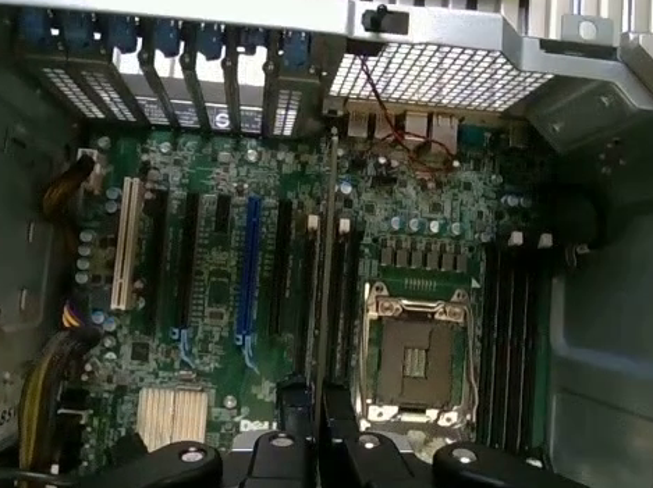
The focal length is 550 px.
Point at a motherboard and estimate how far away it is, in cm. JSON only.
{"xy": [206, 259], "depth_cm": 36.8}
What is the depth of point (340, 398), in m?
0.143
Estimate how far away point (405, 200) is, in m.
0.376
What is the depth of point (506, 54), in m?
0.232
